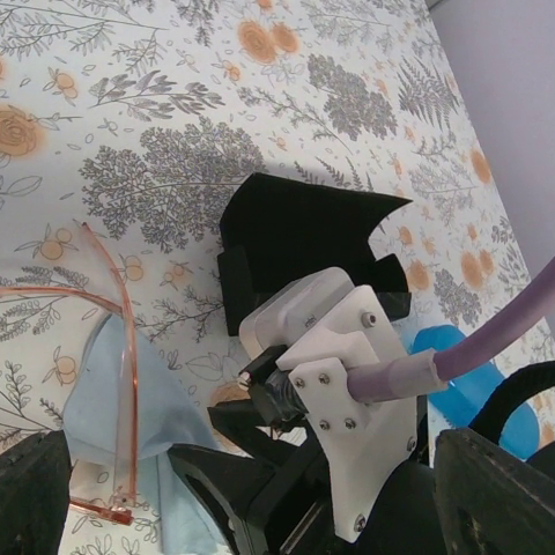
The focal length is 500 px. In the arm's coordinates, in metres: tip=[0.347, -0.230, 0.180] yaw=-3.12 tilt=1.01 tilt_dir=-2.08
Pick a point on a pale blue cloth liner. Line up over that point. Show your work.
Pale blue cloth liner: pixel (172, 424)
Spot straight below the gripper: (11, 470)
Gap right in the picture: about 0.080 m
Gap up in the picture: about 0.024 m
Picture right, in the arm's axes = (cos(yaw), sin(yaw)) = (cos(-3.12), sin(-3.12)) = (-1.000, -0.022)
Picture up, in the arm's axes = (-sin(yaw), cos(yaw)) = (0.022, -1.000)
Move = gap right * picture right + gap up * picture up = 0.080 * (-1.000, -0.022) + 0.024 * (0.022, -1.000) = (-0.079, -0.026) m
New position = tip + move = (0.347, -0.230) + (-0.079, -0.026) = (0.268, -0.256) m
Distance to move = sqrt((-0.079)^2 + (-0.026)^2) = 0.083 m
Lined up before the move (within 0.02 m)? 0.083 >= 0.02, so no
